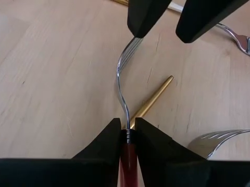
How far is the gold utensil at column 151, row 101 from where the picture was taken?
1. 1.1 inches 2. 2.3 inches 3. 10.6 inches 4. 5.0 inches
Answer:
4. 5.0 inches
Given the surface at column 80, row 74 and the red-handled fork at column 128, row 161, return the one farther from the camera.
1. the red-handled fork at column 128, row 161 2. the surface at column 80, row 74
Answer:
2. the surface at column 80, row 74
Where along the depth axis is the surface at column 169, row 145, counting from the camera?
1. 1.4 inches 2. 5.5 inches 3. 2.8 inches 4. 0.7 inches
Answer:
3. 2.8 inches
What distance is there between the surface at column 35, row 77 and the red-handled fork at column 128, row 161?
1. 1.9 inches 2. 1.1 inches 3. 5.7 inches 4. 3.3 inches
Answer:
4. 3.3 inches
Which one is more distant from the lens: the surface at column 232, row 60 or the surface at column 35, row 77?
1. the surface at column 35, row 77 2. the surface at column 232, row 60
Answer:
2. the surface at column 232, row 60
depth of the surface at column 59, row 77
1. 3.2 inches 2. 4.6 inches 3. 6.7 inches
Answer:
2. 4.6 inches
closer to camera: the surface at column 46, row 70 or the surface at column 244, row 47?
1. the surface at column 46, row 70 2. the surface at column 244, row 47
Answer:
1. the surface at column 46, row 70
